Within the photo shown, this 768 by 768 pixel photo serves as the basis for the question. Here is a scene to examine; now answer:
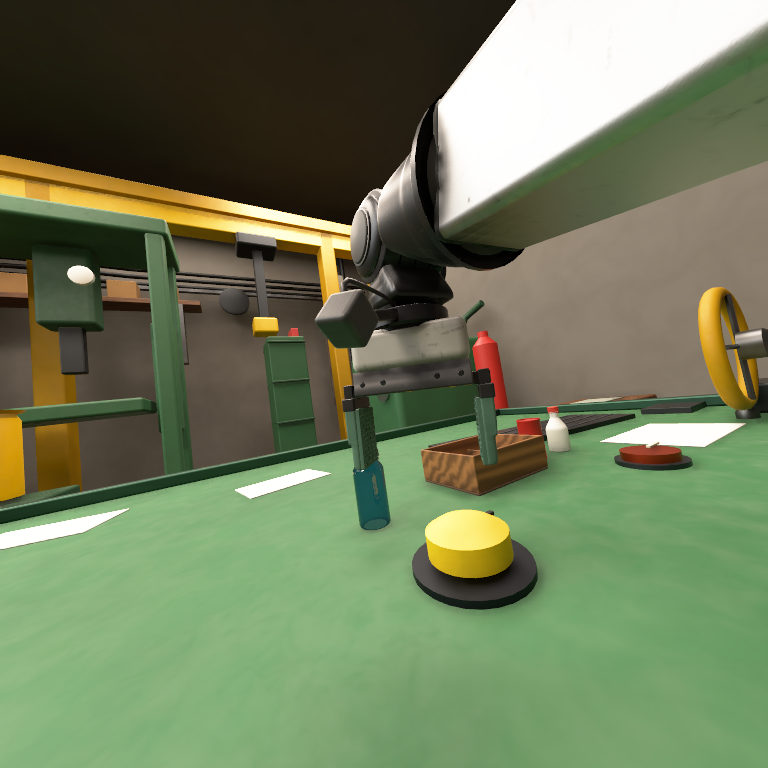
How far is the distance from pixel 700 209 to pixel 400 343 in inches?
138.85

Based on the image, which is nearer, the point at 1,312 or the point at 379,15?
the point at 379,15

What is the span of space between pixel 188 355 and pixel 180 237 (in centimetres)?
255.6

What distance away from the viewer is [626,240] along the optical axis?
2669 mm

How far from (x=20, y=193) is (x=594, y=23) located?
5.812m

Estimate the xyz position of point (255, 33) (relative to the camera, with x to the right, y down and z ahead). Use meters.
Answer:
(-1.450, -3.955, 3.152)

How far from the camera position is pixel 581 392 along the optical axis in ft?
10.253

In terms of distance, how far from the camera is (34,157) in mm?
4126

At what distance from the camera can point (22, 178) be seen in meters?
3.313

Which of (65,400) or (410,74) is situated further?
(410,74)

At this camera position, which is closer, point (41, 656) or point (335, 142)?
point (41, 656)

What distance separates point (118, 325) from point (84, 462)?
229.4cm

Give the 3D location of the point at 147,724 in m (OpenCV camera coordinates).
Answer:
(-0.175, 0.252, 0.207)

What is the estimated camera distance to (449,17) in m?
3.253

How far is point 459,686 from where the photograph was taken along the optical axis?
0.662 feet

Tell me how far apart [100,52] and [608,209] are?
573.5 centimetres

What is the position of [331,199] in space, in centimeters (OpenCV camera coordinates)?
(-108.5, -381.3, 577.4)

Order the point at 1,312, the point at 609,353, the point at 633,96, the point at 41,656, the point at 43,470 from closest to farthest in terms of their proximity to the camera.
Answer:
the point at 633,96 → the point at 41,656 → the point at 609,353 → the point at 43,470 → the point at 1,312

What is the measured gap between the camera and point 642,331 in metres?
2.627

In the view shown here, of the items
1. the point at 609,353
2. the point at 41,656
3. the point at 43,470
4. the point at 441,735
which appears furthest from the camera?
the point at 43,470

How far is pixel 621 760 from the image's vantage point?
0.497 ft

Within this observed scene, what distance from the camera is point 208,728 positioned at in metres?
0.198

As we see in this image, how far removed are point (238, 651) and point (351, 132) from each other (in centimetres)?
596.7
